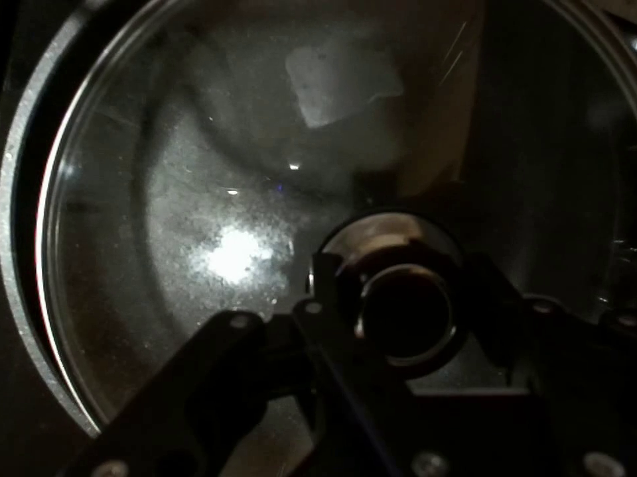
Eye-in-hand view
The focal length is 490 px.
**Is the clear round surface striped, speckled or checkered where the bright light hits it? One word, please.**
Speckled

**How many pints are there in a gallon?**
Eight pints

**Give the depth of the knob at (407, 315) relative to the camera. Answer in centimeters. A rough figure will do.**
15 centimeters.

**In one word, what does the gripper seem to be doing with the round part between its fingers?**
Grasping

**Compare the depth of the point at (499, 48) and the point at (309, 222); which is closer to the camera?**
The point at (499, 48).

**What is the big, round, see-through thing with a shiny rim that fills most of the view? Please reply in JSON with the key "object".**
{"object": "glass lid"}

